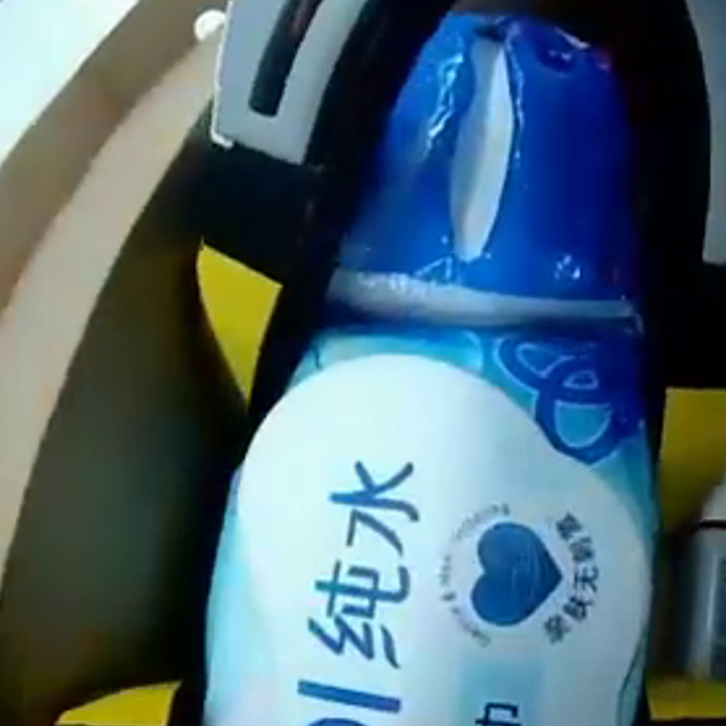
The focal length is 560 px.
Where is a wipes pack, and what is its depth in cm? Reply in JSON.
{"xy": [432, 601], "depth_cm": 8.5}
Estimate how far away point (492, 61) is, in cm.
13.8
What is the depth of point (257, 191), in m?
0.094
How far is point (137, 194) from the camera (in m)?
0.095
